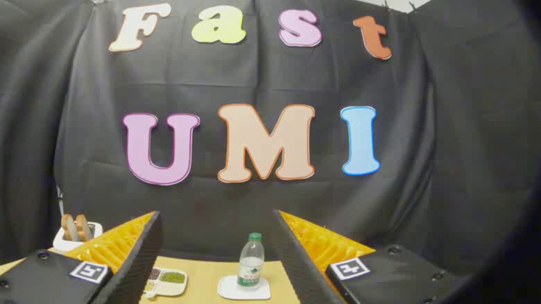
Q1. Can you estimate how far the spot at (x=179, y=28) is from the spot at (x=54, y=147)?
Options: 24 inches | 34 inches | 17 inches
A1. 34 inches

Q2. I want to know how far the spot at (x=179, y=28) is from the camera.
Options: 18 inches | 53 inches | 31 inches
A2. 31 inches

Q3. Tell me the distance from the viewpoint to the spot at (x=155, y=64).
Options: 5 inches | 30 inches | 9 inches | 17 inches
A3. 30 inches

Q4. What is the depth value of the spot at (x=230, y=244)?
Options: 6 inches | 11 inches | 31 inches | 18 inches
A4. 31 inches

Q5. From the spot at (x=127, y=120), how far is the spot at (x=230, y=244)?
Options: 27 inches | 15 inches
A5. 27 inches

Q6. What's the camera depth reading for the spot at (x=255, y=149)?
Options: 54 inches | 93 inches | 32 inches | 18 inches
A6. 32 inches

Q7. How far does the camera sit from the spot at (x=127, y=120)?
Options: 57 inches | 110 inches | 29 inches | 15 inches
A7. 29 inches

